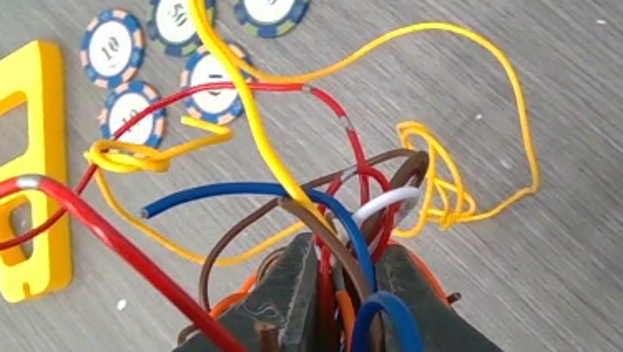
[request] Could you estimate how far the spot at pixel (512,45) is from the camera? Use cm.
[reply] 27.7 centimetres
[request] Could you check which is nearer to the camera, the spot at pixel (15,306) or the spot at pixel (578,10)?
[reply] the spot at pixel (578,10)
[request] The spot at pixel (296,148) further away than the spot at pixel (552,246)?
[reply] yes
